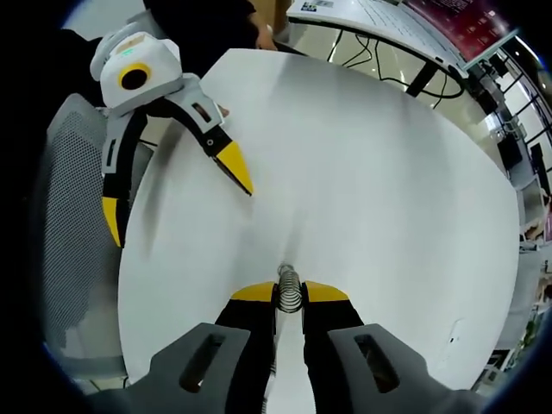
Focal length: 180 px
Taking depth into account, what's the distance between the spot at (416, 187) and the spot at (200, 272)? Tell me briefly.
distance from the spot at (416, 187) to the spot at (200, 272) is roughly 12 inches

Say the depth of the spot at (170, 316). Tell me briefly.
From the viewpoint of this photo, the spot at (170, 316) is 6 inches away.

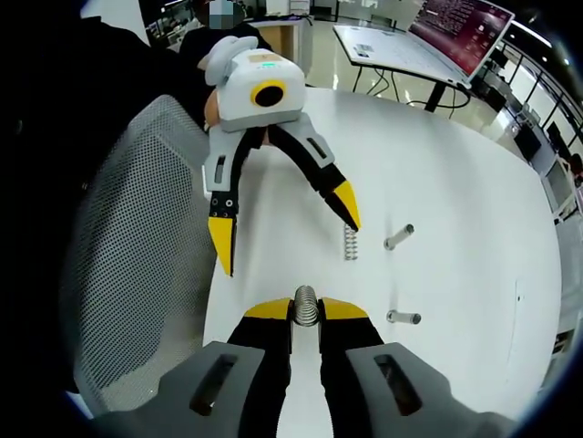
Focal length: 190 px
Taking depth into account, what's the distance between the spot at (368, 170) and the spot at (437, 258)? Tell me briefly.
distance from the spot at (368, 170) to the spot at (437, 258) is roughly 7 inches

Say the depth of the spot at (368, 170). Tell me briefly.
From the viewpoint of this photo, the spot at (368, 170) is 11 inches away.

